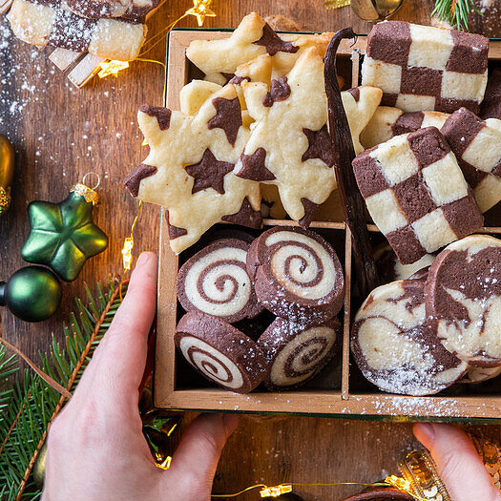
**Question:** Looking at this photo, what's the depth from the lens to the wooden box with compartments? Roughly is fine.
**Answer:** 0.56 meters.

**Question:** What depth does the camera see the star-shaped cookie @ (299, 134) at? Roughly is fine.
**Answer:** 0.54 meters.

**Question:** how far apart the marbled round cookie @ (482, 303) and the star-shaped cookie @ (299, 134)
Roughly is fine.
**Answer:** 0.12 meters.

